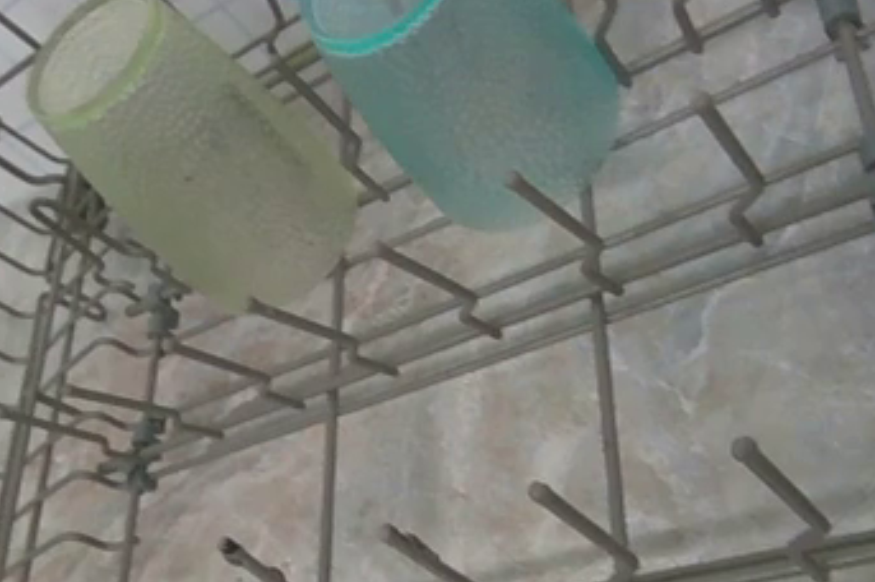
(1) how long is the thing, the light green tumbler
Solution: About 12.9 centimetres.
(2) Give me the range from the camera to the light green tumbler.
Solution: About 33.2 centimetres.
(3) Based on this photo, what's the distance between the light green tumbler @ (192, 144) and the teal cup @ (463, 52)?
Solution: About 9.9 centimetres.
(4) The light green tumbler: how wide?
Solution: About 6.9 centimetres.
